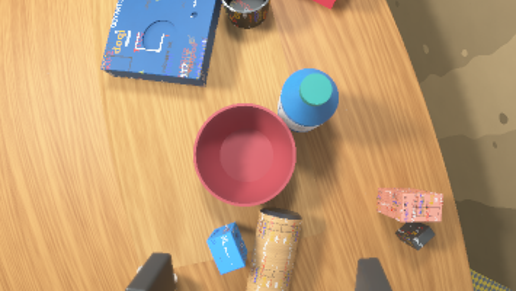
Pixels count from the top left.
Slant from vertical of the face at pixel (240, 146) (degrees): 90 deg
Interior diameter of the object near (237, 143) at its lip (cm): 11.0 cm
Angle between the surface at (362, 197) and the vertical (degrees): 90 deg
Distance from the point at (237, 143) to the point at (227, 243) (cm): 13.2 cm
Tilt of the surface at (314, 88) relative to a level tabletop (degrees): 0 deg
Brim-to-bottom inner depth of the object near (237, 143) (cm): 5.8 cm
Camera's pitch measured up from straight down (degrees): 2 deg
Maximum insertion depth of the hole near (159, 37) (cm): 0.4 cm
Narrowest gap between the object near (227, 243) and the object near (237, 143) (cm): 3.0 cm
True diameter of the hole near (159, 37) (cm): 4.7 cm
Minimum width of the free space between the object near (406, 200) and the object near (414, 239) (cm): 1.1 cm
